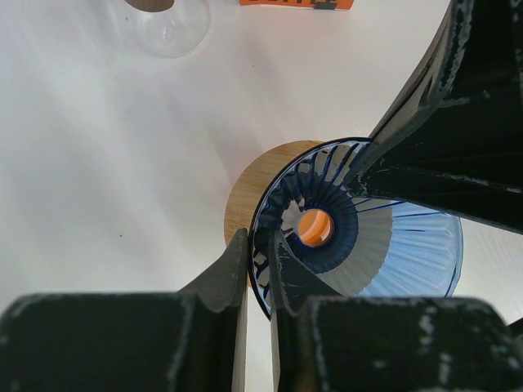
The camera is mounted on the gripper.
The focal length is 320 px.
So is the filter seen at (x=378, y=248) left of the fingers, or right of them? right
